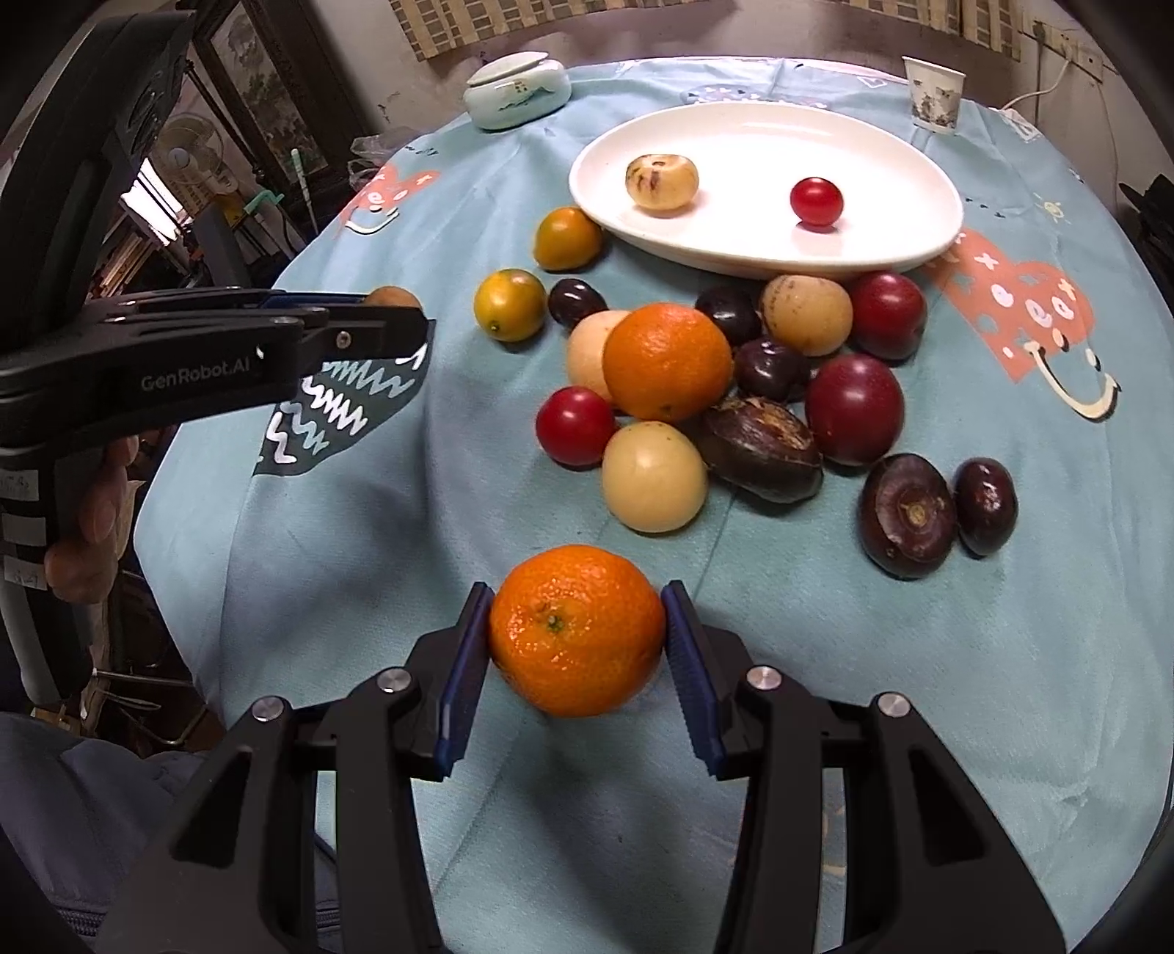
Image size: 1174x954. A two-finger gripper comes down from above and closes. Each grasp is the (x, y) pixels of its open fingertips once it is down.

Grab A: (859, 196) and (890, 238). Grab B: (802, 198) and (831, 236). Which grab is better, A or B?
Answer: B

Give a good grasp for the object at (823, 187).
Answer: [[767, 199], [867, 236]]

